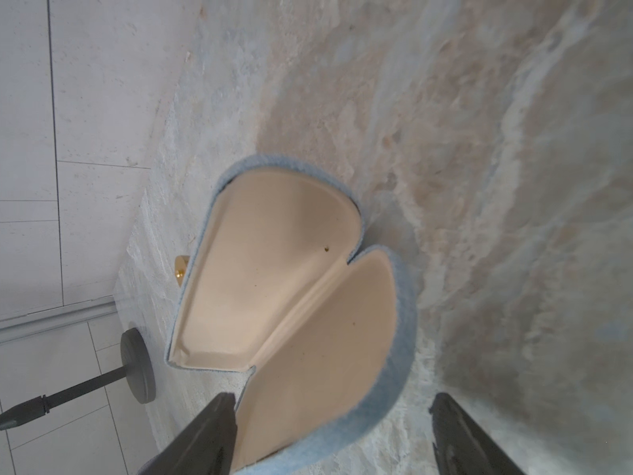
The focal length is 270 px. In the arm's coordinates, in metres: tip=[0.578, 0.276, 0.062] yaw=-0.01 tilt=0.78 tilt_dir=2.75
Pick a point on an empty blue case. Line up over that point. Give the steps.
Empty blue case: at (292, 268)
Spot straight below the gripper: (389, 353)
Gap right in the image: about -0.049 m
Gap up in the image: about 0.032 m
Image right, in the arm's axes = (cos(yaw), sin(yaw)) = (cos(-0.01), sin(-0.01)) = (1.000, -0.010)
Image up, in the arm's axes = (-sin(yaw), cos(yaw)) = (0.010, 1.000)
Move = gap right * image right + gap up * image up = -0.049 * (1.000, -0.010) + 0.032 * (0.010, 1.000) = (-0.049, 0.032) m
New position = tip + move = (0.578, 0.276) + (-0.049, 0.032) = (0.529, 0.308) m
Length of the move = sqrt((-0.049)^2 + 0.032^2) = 0.059 m
Already lined up (within 0.02 m)? 0.059 >= 0.02, so no
